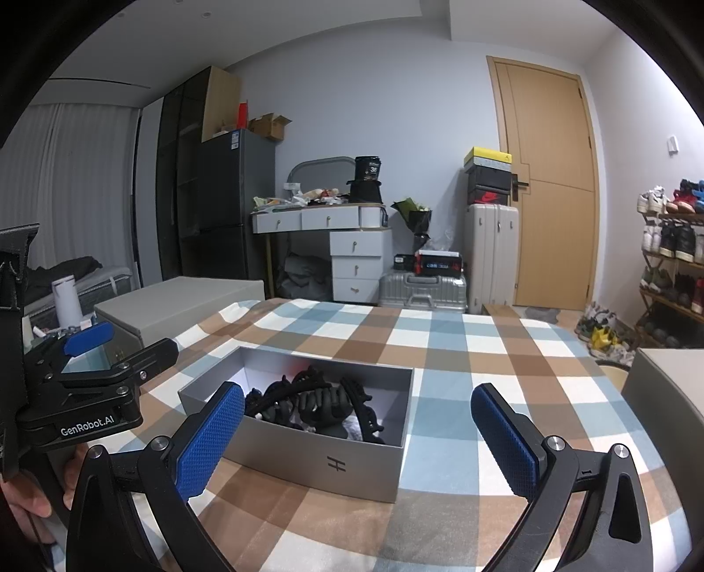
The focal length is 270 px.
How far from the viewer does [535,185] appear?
5.222ft

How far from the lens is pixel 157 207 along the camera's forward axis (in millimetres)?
2086

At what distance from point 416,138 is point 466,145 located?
38.0 centimetres

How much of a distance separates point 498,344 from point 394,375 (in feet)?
0.84

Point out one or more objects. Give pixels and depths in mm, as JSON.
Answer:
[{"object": "box", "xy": [317, 467], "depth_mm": 158}, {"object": "clips", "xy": [317, 405], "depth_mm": 210}]

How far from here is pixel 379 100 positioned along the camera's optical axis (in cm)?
169.9

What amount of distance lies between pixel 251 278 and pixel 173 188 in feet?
4.32

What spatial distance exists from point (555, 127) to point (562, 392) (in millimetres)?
2283

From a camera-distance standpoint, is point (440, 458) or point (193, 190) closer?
point (440, 458)

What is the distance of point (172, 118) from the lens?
5.738ft

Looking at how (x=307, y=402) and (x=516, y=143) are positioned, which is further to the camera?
(x=516, y=143)

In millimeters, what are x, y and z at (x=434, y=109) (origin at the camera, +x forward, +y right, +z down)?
(1619, 575, -1495)

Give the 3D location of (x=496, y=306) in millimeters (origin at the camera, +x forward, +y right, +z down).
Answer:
(1411, 784, 3)

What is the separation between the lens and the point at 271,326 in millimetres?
483

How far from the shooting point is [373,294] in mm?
1724

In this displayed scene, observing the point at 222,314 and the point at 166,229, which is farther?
the point at 166,229

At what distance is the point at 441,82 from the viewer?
1.52 metres

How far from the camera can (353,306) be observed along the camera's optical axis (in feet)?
1.93
